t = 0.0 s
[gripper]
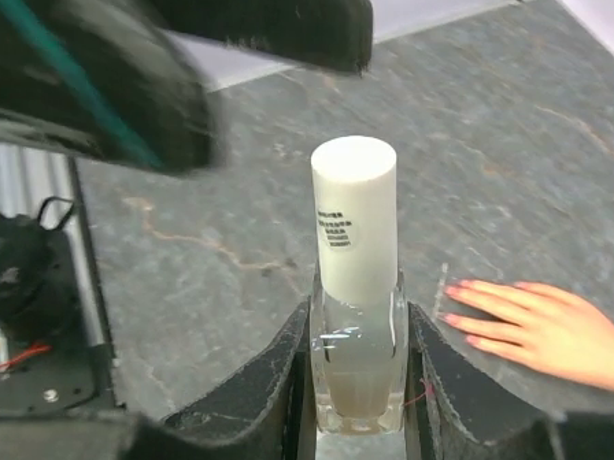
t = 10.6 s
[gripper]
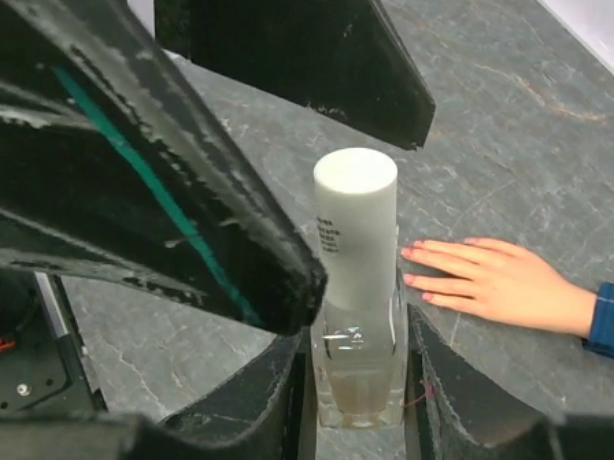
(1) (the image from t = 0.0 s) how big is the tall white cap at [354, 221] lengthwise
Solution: 3.3cm
